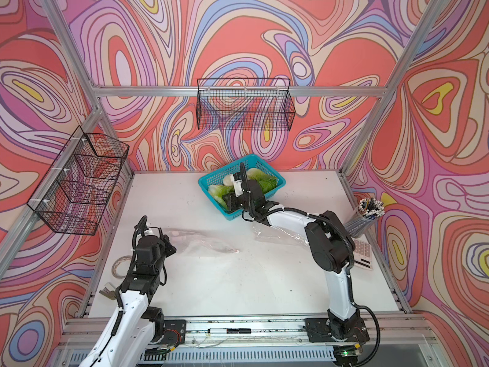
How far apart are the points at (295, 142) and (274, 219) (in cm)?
58.8
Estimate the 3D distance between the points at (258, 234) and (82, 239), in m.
0.70
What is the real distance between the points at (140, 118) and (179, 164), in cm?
30.2
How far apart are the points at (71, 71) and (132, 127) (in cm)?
29.9
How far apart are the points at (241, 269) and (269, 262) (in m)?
0.12
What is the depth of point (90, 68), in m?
0.85
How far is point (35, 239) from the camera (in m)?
0.65
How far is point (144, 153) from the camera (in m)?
1.17
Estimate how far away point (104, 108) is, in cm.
97.6
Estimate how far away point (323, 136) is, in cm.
110.5
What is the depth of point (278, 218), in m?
0.68
